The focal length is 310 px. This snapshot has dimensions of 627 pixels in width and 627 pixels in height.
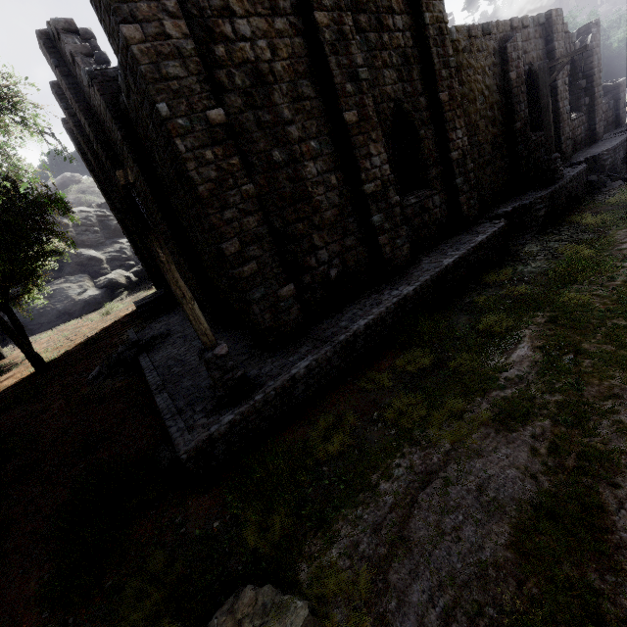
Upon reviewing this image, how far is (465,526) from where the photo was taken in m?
3.79

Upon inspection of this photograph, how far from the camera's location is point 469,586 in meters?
3.28

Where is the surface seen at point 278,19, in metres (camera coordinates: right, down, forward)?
(-0.87, -7.33, 7.80)

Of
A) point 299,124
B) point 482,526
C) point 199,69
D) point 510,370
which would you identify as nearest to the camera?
point 482,526

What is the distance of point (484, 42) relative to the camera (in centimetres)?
1267

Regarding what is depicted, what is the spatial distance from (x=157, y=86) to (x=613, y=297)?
10776mm

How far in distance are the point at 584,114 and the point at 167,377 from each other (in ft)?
87.6

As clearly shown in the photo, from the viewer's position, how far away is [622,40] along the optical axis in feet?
95.0

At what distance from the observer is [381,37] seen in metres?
9.66

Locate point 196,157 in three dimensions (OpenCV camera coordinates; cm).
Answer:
(-257, -343, 688)

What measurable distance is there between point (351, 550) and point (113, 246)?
38.0 m

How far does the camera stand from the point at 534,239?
12.2 m

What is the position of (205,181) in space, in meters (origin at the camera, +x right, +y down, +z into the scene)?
(-2.43, -2.96, 7.04)

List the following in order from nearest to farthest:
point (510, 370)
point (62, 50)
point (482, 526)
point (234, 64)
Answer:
point (482, 526) < point (510, 370) < point (234, 64) < point (62, 50)

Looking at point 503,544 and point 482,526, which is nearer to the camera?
point 503,544

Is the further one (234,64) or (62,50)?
(62,50)

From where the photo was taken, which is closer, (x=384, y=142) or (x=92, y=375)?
(x=384, y=142)

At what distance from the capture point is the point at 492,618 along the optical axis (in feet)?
9.87

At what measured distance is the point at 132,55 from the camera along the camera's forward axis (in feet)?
20.0

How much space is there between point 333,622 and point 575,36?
1054 inches

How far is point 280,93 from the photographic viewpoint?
8.05 meters

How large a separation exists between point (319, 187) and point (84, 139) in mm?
15874

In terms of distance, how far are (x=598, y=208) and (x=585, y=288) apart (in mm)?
8303
